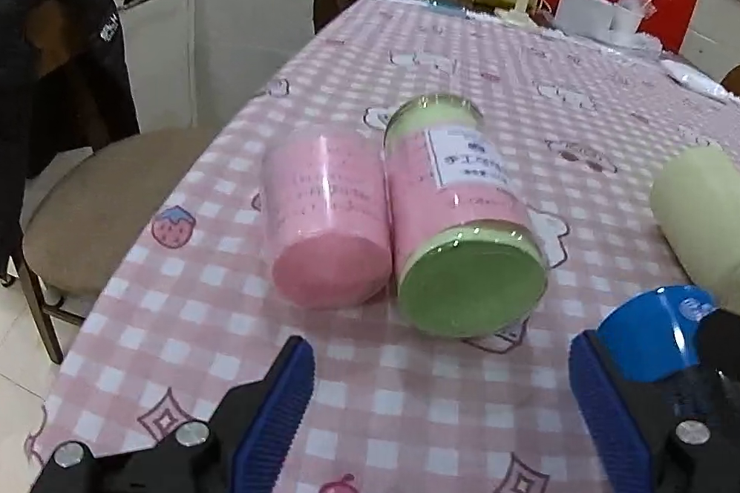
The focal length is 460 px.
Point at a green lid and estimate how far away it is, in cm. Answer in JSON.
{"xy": [466, 232], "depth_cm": 17.8}
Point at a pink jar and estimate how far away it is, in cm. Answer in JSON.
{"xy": [325, 225], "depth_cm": 18.1}
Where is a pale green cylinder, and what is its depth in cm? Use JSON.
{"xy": [718, 225], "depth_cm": 25.0}
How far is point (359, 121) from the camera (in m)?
0.366
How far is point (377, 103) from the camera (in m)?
0.398
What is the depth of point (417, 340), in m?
0.210
